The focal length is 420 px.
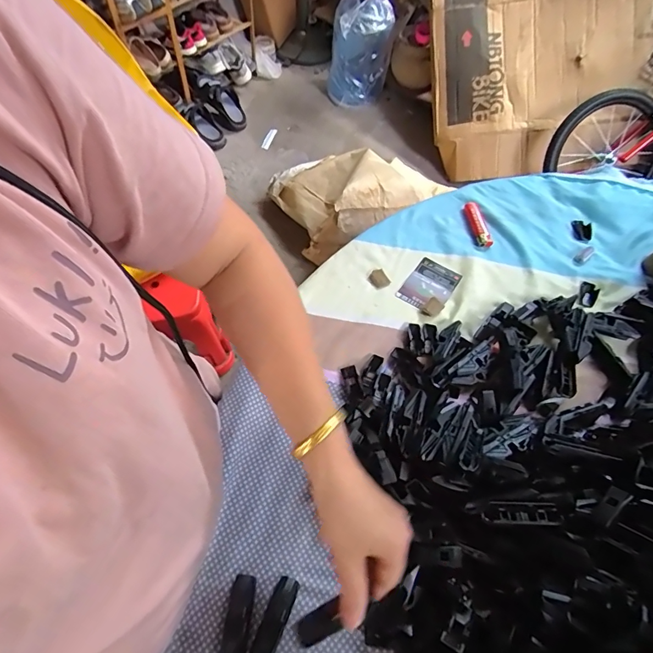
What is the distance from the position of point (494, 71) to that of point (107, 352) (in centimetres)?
219.8

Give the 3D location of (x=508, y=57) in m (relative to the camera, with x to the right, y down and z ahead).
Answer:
(0.836, -1.234, 1.907)

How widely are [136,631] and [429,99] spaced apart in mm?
2316

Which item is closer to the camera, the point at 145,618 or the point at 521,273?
the point at 145,618

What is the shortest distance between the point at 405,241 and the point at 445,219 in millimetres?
83

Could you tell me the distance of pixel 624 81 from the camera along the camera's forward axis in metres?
1.96

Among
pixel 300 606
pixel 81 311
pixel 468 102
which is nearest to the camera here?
pixel 81 311

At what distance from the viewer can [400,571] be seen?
31.9 cm

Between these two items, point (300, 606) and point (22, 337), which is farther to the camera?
point (300, 606)

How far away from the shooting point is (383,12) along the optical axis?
1940 millimetres

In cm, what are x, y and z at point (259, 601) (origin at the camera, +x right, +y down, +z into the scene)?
(-6.3, 25.7, 38.9)

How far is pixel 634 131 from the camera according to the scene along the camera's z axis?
5.949 feet

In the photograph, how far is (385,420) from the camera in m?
0.46

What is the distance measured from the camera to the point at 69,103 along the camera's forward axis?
0.597ft

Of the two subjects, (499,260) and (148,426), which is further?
(499,260)

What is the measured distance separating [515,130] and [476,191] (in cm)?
148.7

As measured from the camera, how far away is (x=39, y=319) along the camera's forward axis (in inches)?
6.61

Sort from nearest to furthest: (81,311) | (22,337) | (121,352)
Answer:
(22,337)
(81,311)
(121,352)

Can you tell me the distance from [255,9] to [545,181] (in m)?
2.23

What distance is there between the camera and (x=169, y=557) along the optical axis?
287mm

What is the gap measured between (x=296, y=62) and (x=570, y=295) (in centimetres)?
252.8

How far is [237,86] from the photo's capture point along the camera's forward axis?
2146mm

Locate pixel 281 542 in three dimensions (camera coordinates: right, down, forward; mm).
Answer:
(-44, 213, 410)
